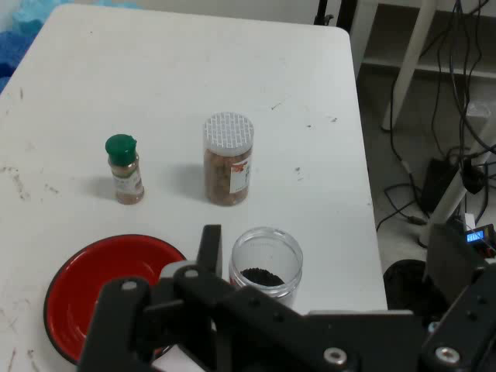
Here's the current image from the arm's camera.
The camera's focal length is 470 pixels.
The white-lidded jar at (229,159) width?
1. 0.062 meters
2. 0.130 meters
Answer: 1. 0.062 meters
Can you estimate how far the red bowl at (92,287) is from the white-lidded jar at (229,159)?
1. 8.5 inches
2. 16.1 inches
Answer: 1. 8.5 inches
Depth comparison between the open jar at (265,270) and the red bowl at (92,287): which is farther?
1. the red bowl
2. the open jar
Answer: 1. the red bowl
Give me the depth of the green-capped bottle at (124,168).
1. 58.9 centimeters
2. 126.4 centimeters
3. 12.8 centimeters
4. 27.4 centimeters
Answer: 1. 58.9 centimeters
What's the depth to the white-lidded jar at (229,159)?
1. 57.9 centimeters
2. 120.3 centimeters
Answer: 1. 57.9 centimeters
